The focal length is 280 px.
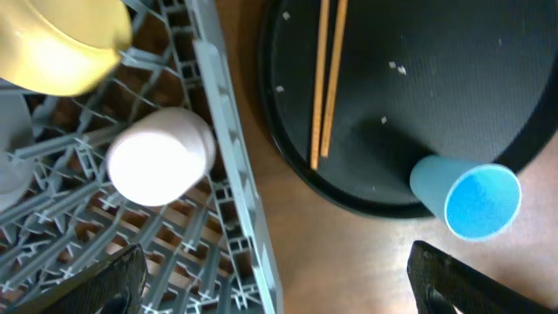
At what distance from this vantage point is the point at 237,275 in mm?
346

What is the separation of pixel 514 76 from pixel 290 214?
0.309 m

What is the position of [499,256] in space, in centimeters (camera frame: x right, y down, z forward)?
(31.1, 14.1, 39.6)

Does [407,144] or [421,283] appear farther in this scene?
[407,144]

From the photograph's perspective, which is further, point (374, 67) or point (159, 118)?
point (374, 67)

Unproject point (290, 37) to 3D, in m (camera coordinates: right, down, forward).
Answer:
(0.012, -0.126, 0.294)

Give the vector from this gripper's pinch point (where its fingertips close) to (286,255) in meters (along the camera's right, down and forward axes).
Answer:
(0.010, 0.092, 0.270)

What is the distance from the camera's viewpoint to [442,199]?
0.271 m

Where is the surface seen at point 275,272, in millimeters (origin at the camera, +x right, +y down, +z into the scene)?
(-5, 141, 347)

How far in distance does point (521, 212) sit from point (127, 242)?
1.689 feet

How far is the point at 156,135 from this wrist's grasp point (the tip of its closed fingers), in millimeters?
137

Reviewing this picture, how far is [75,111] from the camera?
29.3 centimetres

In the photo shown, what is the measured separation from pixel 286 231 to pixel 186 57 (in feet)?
0.760

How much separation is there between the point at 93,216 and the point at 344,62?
12.80 inches

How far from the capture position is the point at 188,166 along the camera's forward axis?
20.5 cm

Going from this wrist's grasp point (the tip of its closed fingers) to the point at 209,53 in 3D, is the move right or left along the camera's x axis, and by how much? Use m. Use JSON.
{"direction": "left", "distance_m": 0.050}

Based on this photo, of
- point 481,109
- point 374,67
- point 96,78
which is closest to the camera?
point 96,78

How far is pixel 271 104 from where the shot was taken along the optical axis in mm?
305

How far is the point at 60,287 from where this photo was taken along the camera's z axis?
0.215ft

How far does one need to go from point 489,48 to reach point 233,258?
381 mm

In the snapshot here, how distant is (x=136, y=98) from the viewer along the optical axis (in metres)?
0.278

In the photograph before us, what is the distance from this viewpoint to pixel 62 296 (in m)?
0.061

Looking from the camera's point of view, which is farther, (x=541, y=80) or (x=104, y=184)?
(x=541, y=80)

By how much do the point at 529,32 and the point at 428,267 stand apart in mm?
374

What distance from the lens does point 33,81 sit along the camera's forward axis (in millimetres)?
184

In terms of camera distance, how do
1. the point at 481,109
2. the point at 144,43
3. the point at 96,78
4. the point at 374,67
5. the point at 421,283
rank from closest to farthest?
the point at 421,283, the point at 96,78, the point at 144,43, the point at 374,67, the point at 481,109

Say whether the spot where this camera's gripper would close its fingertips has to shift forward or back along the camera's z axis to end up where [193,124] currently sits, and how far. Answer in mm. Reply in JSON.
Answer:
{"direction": "forward", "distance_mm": 140}
